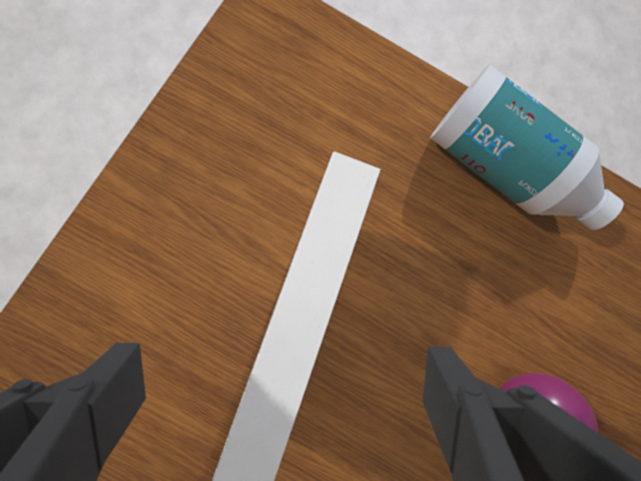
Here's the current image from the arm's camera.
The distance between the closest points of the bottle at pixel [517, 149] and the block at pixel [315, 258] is 3.7 inches.
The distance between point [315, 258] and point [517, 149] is 7.4 inches.
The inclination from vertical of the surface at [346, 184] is 90 deg.
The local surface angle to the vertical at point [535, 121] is 88 deg.
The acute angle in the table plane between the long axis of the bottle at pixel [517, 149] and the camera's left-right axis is 37 deg.
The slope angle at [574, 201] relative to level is 58 deg.
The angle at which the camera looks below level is 79 deg.
